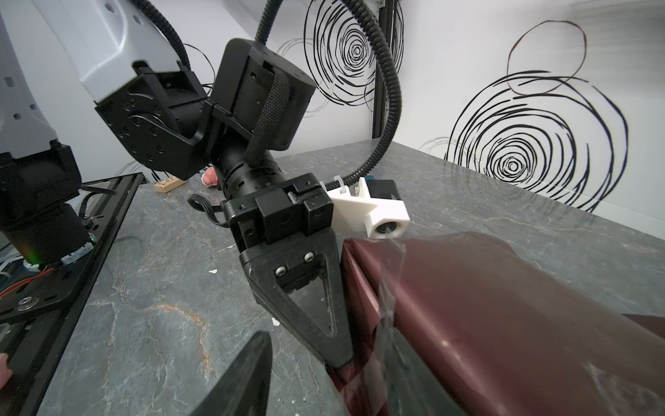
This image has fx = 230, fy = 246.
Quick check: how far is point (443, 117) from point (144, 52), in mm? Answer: Roughly 669mm in a straight line.
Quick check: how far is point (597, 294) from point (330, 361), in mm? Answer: Roughly 319mm in a straight line.
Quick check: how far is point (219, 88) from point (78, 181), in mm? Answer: Roughly 268mm in a straight line.
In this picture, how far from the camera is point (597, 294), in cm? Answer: About 25.4cm.
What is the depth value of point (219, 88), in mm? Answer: Approximately 185mm.
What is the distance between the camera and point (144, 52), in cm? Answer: That's 17.4cm.
